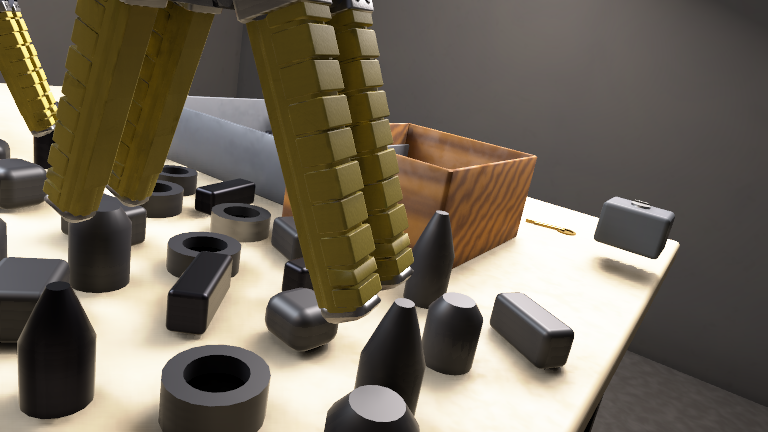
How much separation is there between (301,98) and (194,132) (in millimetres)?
1189

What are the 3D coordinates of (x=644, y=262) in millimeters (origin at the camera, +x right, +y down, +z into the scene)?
(588, 105, 1221)

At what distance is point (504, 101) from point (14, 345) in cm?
237.5

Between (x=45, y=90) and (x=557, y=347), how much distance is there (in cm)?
62.3

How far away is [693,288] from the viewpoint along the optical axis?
2276 mm

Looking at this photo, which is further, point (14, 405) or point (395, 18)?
point (395, 18)

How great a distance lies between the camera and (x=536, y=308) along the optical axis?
2.384ft

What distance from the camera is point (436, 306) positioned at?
0.639 metres

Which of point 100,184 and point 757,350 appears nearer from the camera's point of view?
point 100,184

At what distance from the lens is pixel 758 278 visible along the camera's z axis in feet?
7.032

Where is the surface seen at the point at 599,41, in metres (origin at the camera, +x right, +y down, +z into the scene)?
(0.932, -0.754, 2.339)

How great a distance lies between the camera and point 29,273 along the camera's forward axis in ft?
1.885

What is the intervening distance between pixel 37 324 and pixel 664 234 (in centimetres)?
104.6

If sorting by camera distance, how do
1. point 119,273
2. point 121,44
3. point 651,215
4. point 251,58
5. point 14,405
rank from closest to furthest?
point 121,44 < point 14,405 < point 119,273 < point 651,215 < point 251,58

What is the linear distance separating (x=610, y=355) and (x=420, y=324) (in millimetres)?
271

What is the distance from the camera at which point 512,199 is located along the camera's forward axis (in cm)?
112.1

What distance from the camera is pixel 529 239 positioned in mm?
1235

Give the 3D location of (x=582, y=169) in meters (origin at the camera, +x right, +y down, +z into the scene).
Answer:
(0.901, -0.211, 2.456)

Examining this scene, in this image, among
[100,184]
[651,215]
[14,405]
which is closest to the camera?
[100,184]

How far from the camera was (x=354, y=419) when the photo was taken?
39.8cm

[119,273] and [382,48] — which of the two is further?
[382,48]

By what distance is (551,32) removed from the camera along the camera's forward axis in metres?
2.444

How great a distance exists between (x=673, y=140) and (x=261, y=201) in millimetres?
1840
